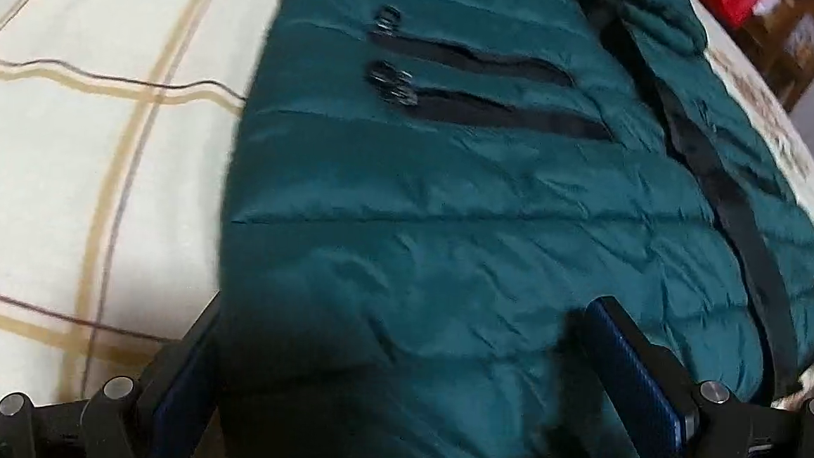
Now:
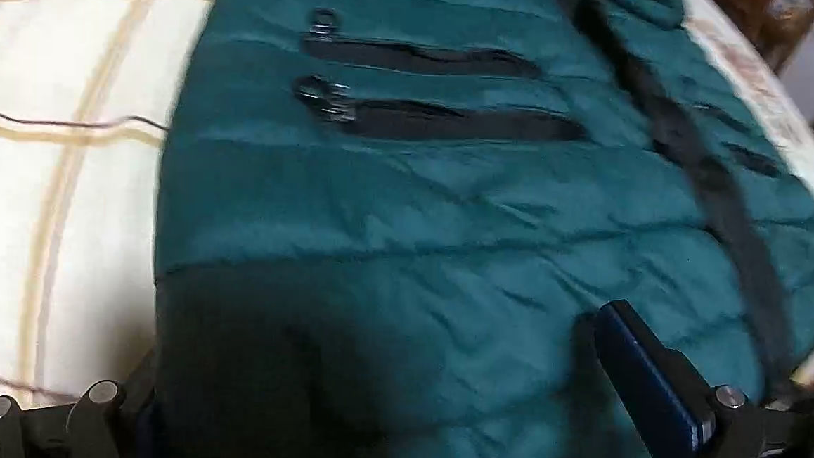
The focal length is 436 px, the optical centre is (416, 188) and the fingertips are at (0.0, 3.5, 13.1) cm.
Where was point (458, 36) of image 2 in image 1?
[503, 43]
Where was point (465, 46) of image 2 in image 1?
[509, 51]
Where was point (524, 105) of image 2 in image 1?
[560, 107]
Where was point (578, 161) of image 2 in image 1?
[607, 156]
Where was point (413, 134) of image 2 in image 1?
[467, 120]
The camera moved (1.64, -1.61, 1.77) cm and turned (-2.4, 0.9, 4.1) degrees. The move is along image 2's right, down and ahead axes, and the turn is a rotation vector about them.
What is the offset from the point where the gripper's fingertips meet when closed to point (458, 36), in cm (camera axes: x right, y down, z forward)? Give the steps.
In image 1: (503, 43)
Lens distortion: too large to triangulate
Estimated depth ~ 18.1 cm
Right of the camera ~ 1.8 cm
Down from the camera ~ -6.6 cm
From the fingertips = (right, down, depth) - fingertips = (1.8, -6.6, 18.1) - (0.0, 3.5, 13.1) = (1.8, -10.1, 5.0) cm
Between the fingers? no
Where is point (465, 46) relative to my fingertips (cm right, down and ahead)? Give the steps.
In image 1: (509, 51)
Lens distortion: too large to triangulate
Estimated depth ~ 17.9 cm
Right of the camera ~ 2.1 cm
Down from the camera ~ -6.1 cm
From the fingertips = (right, down, depth) - fingertips = (2.1, -6.1, 17.9) - (0.0, 3.5, 13.1) = (2.1, -9.6, 4.8) cm
Between the fingers? no
